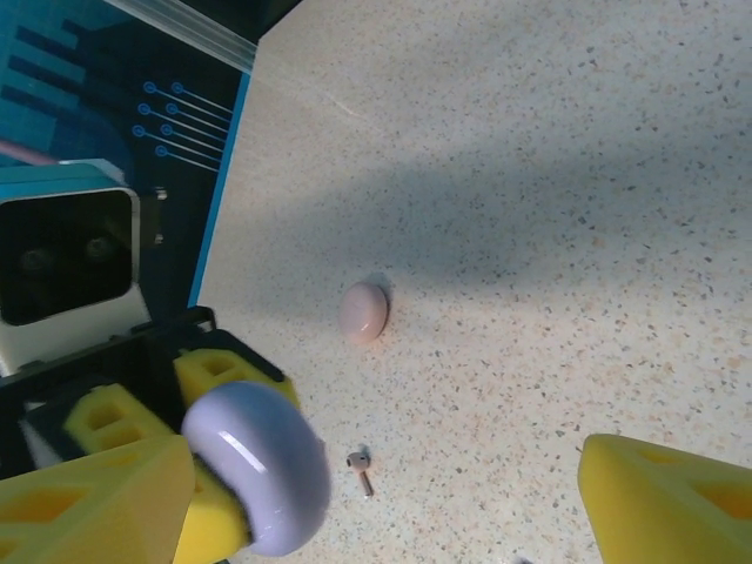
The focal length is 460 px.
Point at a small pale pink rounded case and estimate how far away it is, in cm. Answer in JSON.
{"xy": [362, 311], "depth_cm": 35.3}
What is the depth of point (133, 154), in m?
0.725
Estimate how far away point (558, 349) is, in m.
0.244
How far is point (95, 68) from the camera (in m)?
0.686
